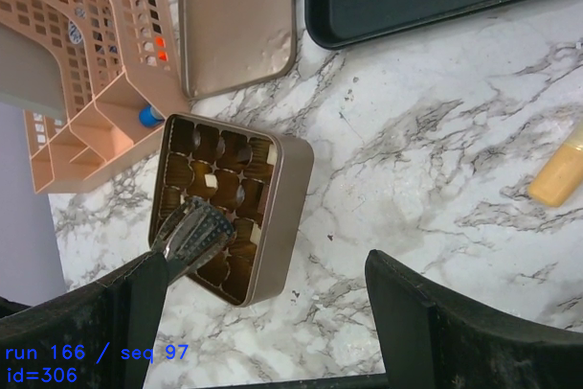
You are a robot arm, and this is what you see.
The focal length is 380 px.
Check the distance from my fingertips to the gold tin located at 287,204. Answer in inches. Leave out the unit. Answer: 9.2
